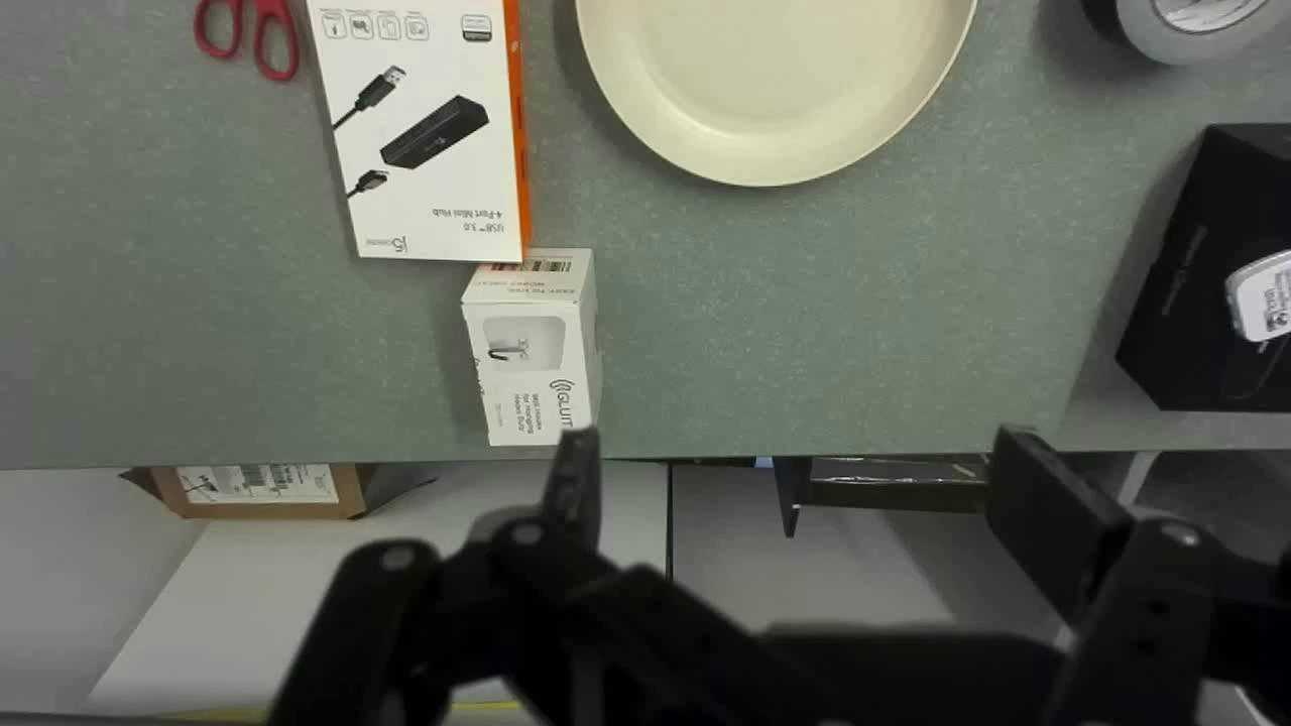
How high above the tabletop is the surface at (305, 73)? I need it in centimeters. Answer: 0.0
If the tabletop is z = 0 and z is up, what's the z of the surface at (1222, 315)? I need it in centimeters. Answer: 7.8
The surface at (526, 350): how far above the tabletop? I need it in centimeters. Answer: 9.1
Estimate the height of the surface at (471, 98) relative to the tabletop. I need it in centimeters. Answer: 4.1
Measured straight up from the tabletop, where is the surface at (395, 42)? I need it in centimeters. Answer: 4.0
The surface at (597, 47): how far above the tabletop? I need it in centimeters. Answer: 2.6
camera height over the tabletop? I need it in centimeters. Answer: 55.0
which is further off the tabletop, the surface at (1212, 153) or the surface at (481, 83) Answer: surface at (481, 83)
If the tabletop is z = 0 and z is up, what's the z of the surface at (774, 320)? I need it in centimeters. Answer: 0.0
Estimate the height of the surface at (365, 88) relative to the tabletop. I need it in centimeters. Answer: 4.0
